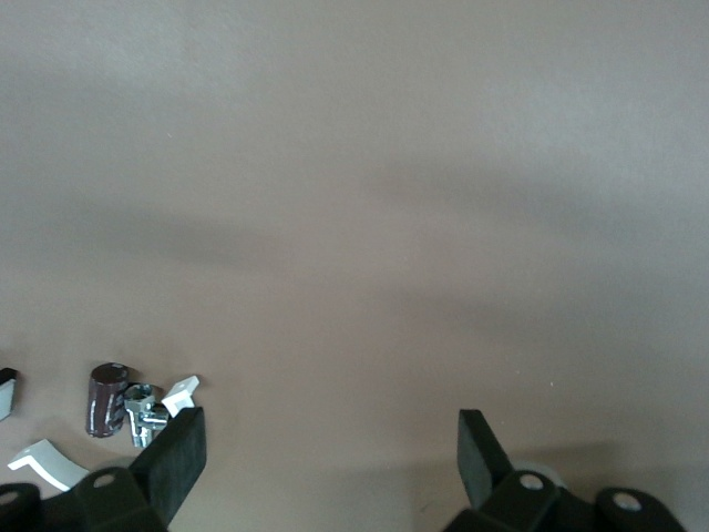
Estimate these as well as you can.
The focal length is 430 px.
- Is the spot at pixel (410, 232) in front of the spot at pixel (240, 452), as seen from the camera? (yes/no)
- Yes.
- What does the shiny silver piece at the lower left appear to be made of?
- It appears to be made of polished or chrome-plated metal.
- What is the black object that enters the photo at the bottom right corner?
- A gripper finger
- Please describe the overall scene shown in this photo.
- The photo shows a mostly empty, smooth, greyish-beige surface with soft shadows and reflections. A few small parts, including a dark brown cylinder, a shiny silver piece and some white pieces, are gathered towards the lower left. Two black gripper fingers extend into view from the bottom edge.
